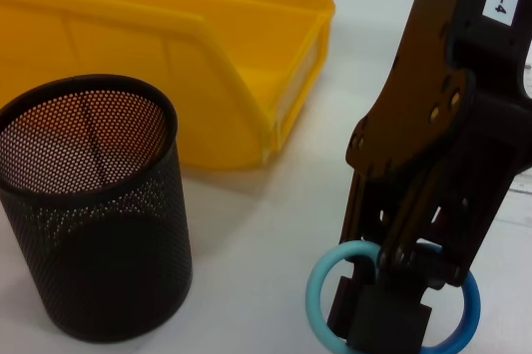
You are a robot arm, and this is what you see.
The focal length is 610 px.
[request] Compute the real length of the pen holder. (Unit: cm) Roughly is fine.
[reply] My estimate is 13 centimeters.
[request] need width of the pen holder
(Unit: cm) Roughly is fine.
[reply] Close to 8 centimeters.
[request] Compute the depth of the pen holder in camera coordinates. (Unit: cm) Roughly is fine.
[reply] 24 centimeters.
